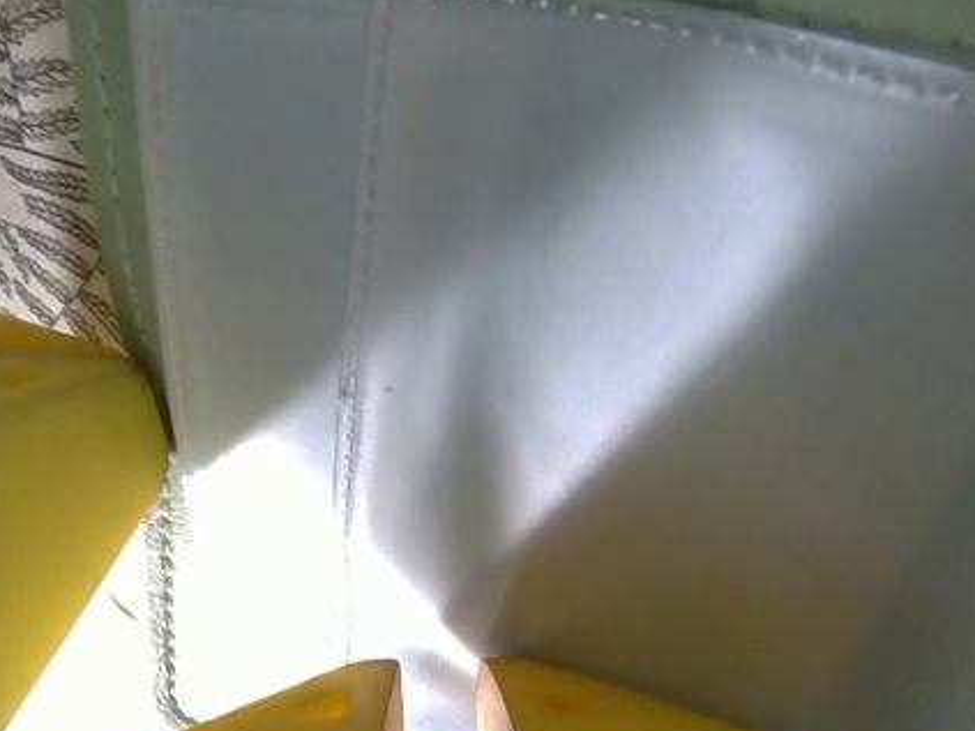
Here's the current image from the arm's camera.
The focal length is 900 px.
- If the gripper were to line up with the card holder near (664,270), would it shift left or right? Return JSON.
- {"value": "right"}
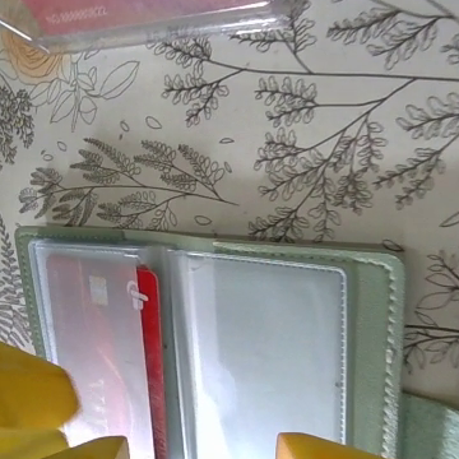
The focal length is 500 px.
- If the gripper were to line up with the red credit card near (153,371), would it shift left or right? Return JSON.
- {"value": "left"}
